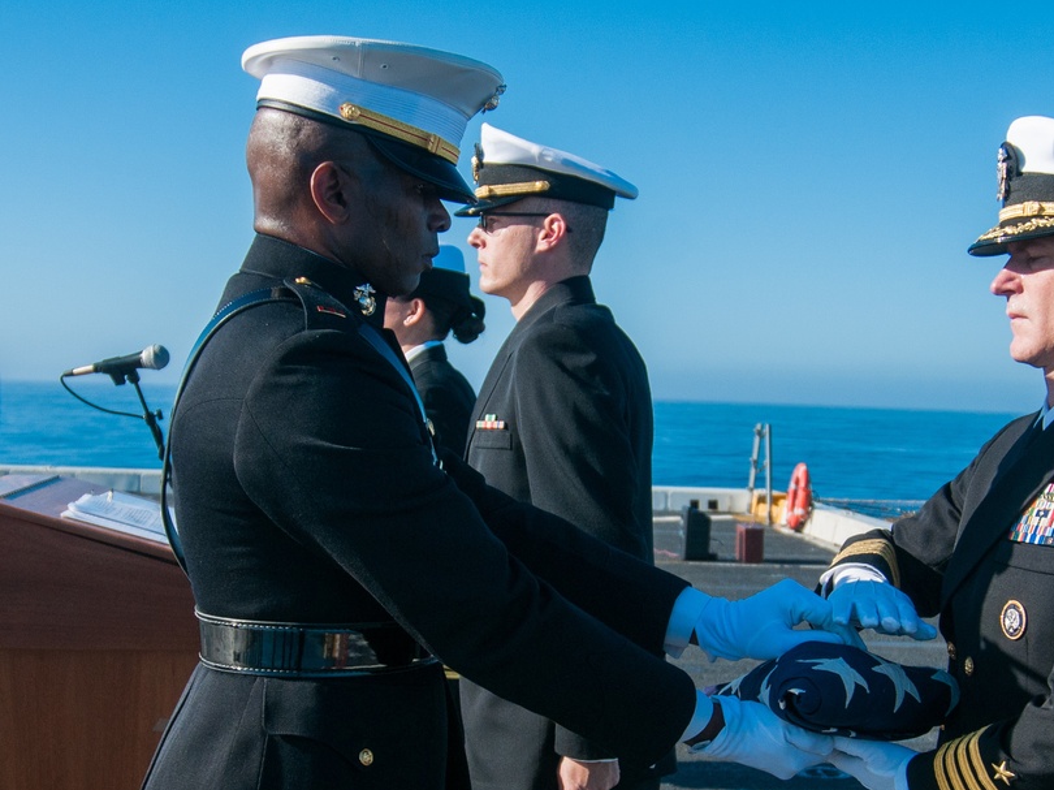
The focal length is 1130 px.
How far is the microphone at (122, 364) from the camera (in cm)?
352.1
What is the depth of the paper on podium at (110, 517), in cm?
296.2
